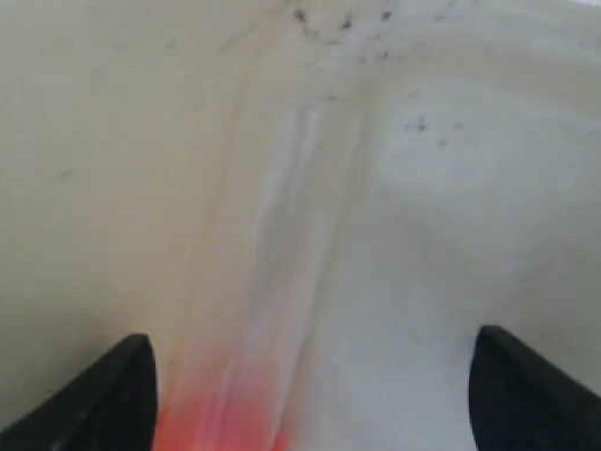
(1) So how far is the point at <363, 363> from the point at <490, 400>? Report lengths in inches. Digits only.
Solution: 1.5
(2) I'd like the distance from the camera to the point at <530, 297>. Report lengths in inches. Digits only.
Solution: 5.0
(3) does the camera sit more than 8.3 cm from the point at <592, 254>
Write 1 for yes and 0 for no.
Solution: 1
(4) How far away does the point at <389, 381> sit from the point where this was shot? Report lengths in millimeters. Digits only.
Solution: 140
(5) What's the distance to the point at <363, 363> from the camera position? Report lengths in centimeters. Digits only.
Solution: 14.0
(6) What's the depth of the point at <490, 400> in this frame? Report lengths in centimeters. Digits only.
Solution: 10.7
